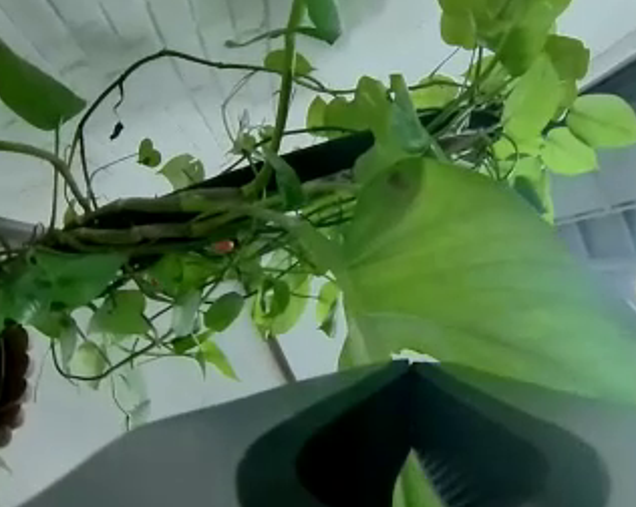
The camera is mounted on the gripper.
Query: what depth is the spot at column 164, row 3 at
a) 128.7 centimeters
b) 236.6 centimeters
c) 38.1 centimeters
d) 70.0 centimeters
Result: c
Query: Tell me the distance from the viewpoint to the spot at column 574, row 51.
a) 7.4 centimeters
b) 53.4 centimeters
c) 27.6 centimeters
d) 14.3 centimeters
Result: c
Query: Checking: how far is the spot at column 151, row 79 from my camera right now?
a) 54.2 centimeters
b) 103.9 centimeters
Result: a
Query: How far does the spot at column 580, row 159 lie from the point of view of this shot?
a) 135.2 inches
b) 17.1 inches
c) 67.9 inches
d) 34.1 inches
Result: b
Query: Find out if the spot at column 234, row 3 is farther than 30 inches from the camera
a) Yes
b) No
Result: b
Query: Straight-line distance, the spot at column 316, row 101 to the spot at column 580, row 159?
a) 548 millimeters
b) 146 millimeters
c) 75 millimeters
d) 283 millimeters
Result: a
